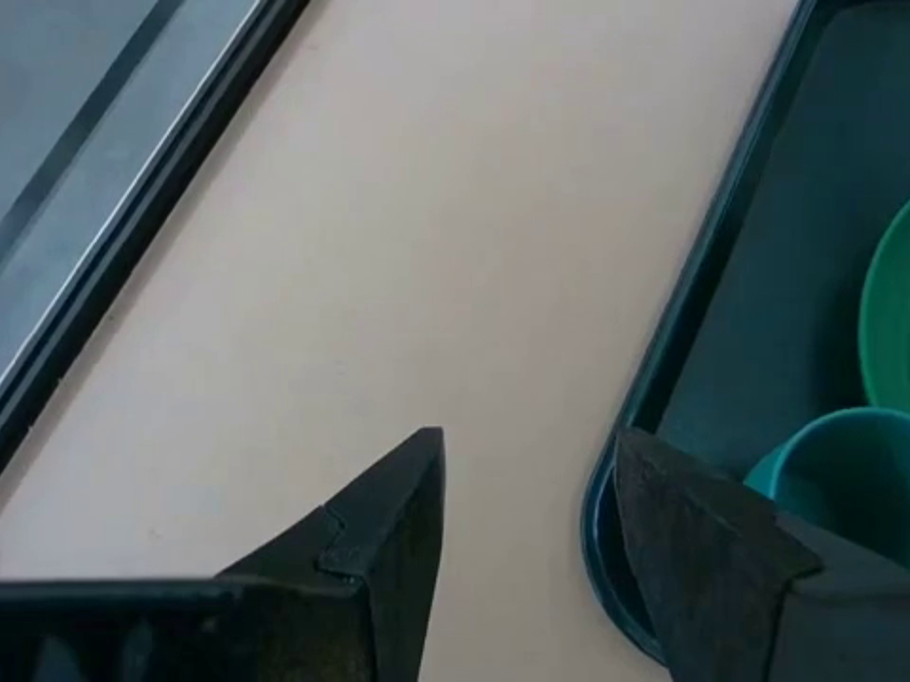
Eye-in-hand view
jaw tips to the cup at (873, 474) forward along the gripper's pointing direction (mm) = 145
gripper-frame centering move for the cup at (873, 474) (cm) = right by 17.0; down by 9.4
